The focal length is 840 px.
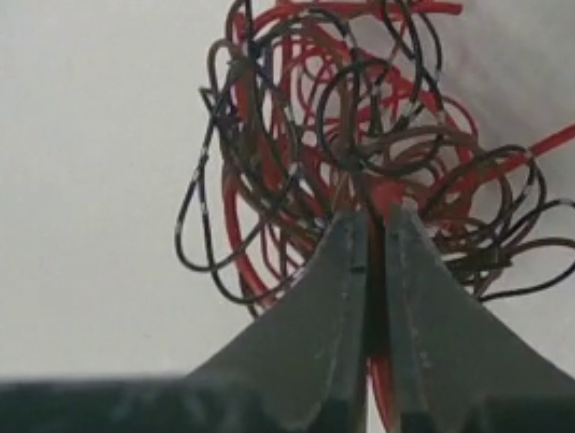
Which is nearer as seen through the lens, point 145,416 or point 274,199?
point 145,416

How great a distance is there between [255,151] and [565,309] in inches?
3.73

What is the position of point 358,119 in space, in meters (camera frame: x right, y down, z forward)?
(0.018, -0.025, 0.214)

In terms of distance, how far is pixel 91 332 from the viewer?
322 millimetres

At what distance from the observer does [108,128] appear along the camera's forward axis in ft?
0.999

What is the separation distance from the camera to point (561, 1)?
0.704ft

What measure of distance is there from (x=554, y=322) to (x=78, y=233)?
17.5 cm

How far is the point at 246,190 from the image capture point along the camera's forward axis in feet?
0.700

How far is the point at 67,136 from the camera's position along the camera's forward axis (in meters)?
0.315

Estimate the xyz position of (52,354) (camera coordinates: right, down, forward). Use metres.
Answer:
(-0.087, 0.051, 0.334)

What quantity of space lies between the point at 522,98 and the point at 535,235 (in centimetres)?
3.8

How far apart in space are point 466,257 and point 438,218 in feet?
0.043

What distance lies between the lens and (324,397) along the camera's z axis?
73 mm

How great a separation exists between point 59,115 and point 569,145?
18.7 cm

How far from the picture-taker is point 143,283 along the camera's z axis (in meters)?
0.306

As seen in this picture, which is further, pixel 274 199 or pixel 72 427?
pixel 274 199

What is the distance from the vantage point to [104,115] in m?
0.305

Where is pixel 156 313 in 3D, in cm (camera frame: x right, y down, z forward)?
(-4.5, 3.3, 30.4)

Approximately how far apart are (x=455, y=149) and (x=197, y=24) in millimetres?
104

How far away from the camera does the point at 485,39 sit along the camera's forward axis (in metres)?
0.227
